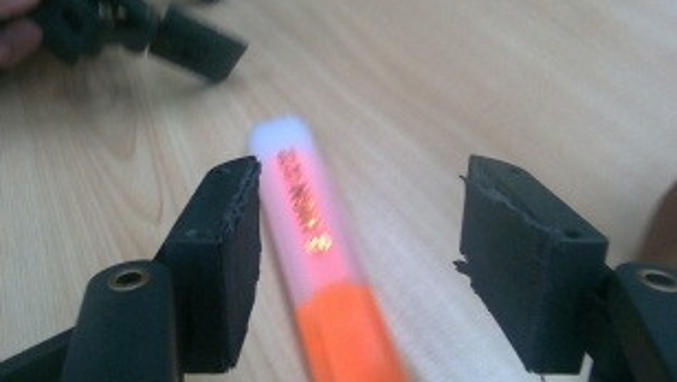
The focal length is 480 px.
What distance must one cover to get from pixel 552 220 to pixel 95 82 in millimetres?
235

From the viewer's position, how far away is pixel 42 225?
18.4 cm

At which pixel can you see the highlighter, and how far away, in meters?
(348,343), 0.143 meters

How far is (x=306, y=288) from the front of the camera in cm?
15.4

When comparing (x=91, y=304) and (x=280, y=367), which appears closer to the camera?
(x=91, y=304)

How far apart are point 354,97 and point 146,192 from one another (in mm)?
100

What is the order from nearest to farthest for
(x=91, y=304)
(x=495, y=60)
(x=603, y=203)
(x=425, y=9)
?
(x=91, y=304), (x=603, y=203), (x=495, y=60), (x=425, y=9)

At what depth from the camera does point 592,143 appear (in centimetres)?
19.3

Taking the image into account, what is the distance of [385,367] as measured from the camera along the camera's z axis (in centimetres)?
13.9

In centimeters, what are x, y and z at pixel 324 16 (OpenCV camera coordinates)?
(-0.8, -9.8, 26.2)

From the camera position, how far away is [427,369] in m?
0.144

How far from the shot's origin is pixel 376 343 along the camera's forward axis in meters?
0.143

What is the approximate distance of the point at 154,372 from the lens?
0.052 m

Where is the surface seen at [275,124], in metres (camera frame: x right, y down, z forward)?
(-0.025, -0.027, 0.192)

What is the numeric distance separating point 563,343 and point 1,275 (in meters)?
0.184

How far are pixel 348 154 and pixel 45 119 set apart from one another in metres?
0.149

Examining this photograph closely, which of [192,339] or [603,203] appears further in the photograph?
[603,203]

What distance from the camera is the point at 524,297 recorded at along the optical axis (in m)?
0.080
